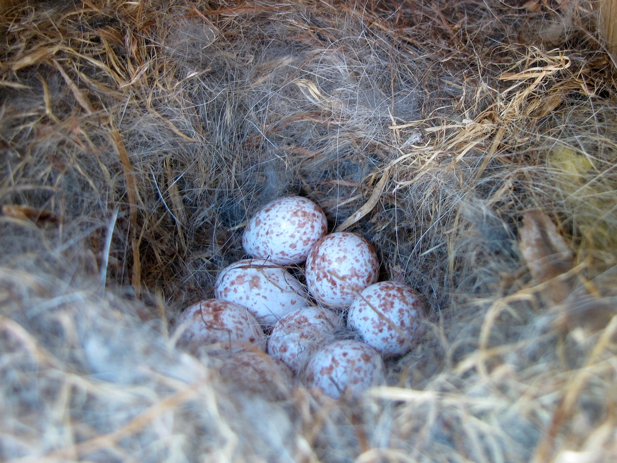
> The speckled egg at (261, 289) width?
1.1 centimetres.
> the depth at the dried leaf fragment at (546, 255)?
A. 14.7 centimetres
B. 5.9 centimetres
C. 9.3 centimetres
C
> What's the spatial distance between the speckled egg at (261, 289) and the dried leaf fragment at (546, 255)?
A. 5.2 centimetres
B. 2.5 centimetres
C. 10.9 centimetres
A
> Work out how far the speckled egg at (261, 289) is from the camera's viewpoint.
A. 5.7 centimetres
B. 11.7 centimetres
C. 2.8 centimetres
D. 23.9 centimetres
B
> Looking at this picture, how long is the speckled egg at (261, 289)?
1.8 centimetres.
